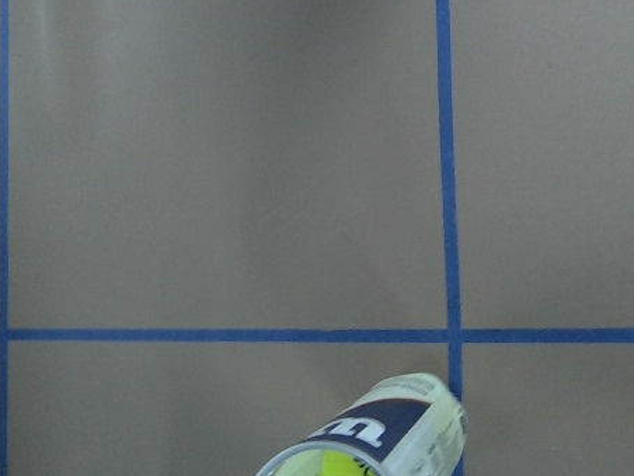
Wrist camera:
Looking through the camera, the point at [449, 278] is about 46.5 cm away.
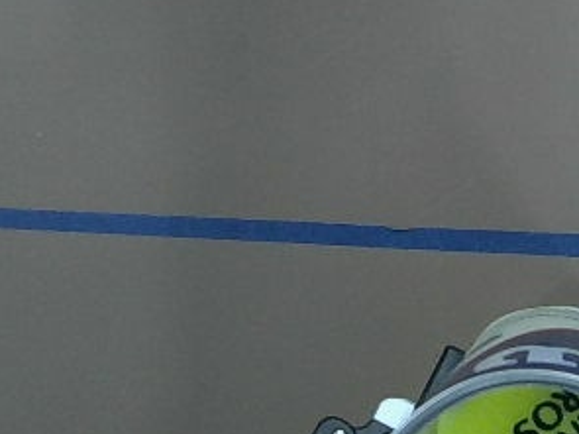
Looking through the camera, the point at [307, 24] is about 42.6 cm away.
